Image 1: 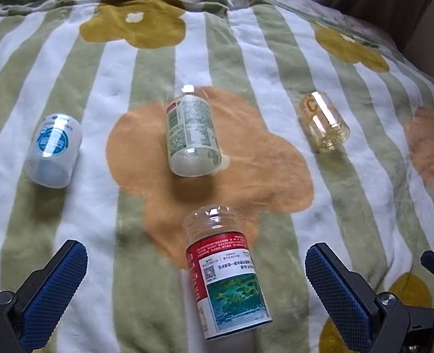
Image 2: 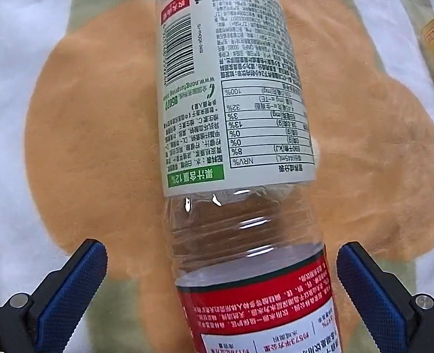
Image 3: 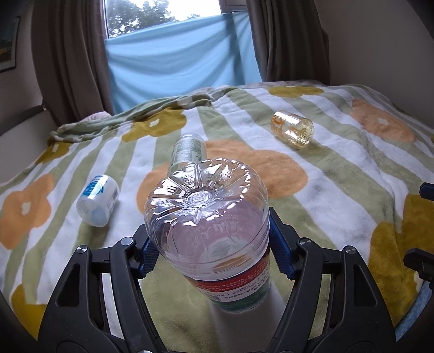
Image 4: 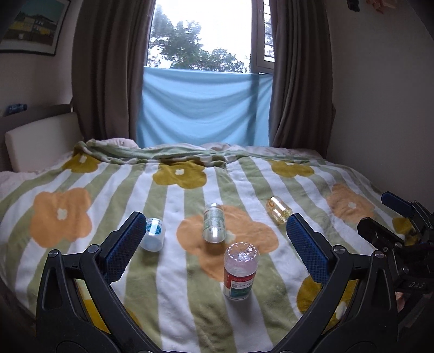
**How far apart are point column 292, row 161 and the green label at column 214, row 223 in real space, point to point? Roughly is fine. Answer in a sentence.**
The segment joining point column 292, row 161 and the green label at column 214, row 223 has a length of 72 cm.

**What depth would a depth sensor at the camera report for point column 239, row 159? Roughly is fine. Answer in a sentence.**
The camera is separated from point column 239, row 159 by 87 cm.

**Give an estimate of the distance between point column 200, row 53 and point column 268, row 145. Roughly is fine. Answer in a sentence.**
Measured point to point, point column 200, row 53 and point column 268, row 145 are 95 cm apart.

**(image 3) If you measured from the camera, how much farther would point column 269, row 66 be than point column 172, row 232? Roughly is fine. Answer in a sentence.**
From the camera, point column 269, row 66 is more distant than point column 172, row 232 by 86 cm.

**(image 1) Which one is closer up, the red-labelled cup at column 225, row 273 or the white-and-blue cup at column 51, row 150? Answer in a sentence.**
The nearer to the camera, of the red-labelled cup at column 225, row 273 and the white-and-blue cup at column 51, row 150, is the red-labelled cup.

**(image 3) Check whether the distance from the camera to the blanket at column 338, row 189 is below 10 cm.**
no

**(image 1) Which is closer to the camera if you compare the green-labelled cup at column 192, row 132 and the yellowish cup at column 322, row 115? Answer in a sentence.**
Of the green-labelled cup at column 192, row 132 and the yellowish cup at column 322, row 115, the lower depth value goes to the green-labelled cup.

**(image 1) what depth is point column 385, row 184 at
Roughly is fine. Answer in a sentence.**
In camera coordinates, point column 385, row 184 has a depth of 37 cm.

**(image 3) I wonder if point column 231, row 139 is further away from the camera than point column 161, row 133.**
no

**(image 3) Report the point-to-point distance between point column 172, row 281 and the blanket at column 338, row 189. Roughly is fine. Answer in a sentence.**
The distance of point column 172, row 281 from the blanket at column 338, row 189 is about 23 cm.

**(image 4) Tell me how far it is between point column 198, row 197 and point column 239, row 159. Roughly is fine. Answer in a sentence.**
The distance from point column 198, row 197 to point column 239, row 159 is 36 cm.

